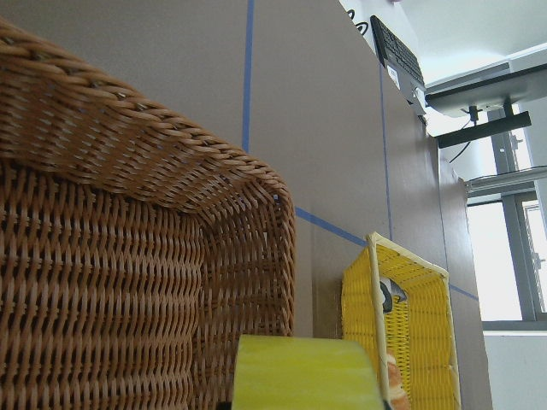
Is it the case that the point at [254, 204] lies farther from the camera than the point at [480, 366]?
=> no
Which is at a greater distance from the camera, the point at [368, 251] or the point at [403, 240]?
=> the point at [403, 240]
Would the point at [328, 232] be more than 700 millimetres from the camera in this shot?
=> no
Could you estimate how far the point at [422, 311] is from the camera?
=> about 646 millimetres
Under 270 millimetres from the camera, the point at [357, 248]?
=> no
